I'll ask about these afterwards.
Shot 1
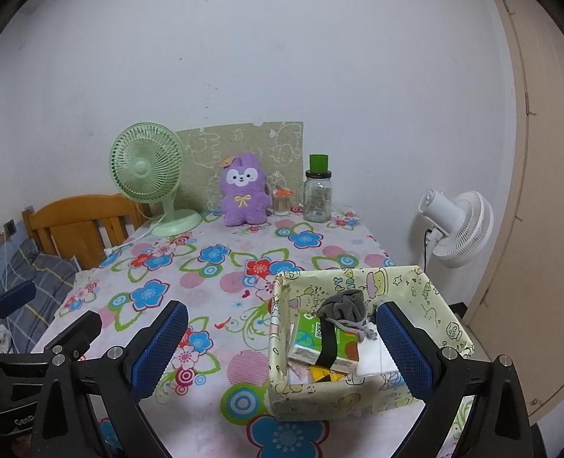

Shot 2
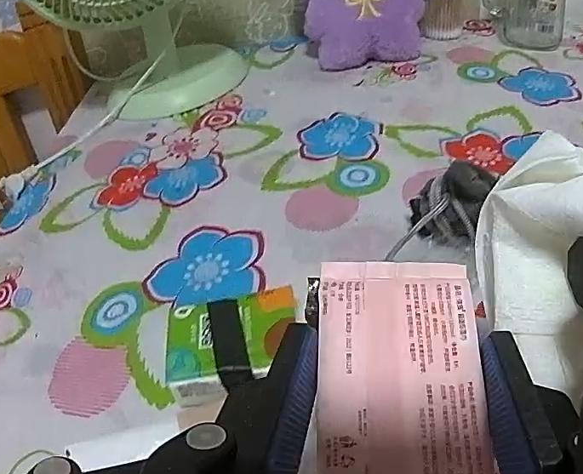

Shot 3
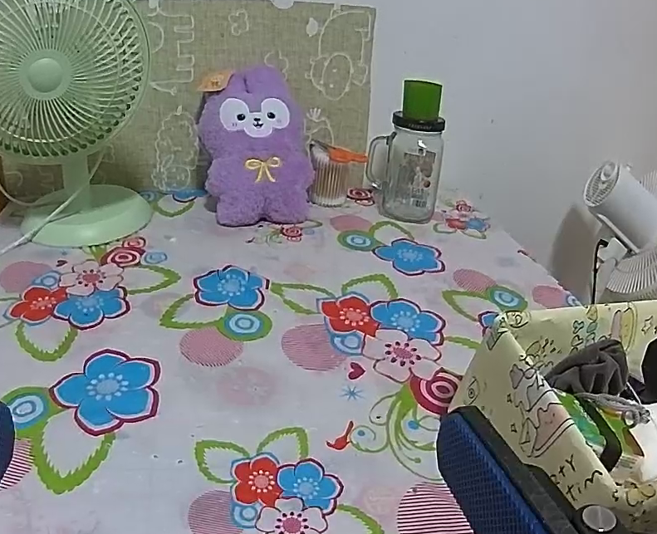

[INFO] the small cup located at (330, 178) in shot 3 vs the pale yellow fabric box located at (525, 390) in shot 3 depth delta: 44 cm
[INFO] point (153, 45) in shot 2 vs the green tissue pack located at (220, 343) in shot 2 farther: point (153, 45) in shot 2
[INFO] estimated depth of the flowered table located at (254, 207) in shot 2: 39 cm
